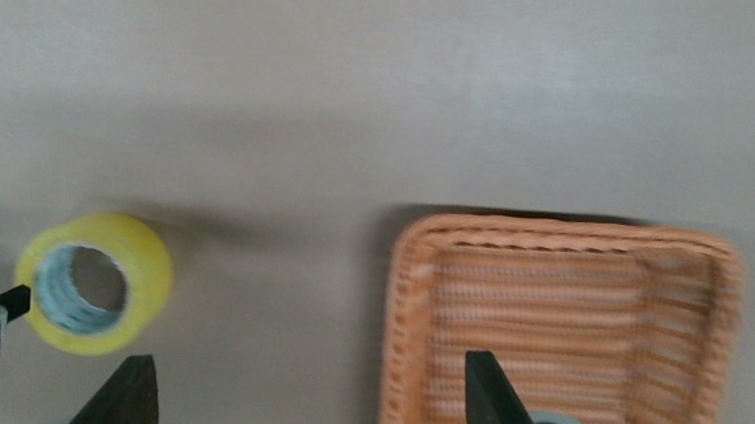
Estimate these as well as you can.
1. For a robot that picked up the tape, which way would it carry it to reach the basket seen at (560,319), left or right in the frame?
right
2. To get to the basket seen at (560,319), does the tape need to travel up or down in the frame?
down
